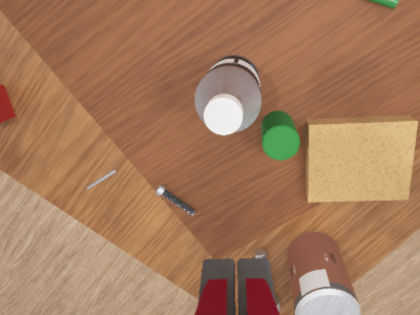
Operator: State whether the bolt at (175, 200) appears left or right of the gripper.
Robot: Left
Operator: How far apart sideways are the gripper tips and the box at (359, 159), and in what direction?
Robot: Right 0.152 metres
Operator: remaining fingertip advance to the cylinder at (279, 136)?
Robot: Approx. 0.258 metres
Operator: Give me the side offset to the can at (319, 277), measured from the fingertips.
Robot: Right 0.098 metres
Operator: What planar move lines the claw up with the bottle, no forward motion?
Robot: Left 0.004 metres / up 0.003 metres
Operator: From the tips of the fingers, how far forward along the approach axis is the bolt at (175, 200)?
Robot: Approx. 0.311 metres
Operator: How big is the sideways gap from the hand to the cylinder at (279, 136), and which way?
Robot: Right 0.050 metres
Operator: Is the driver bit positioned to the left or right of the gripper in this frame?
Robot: Left
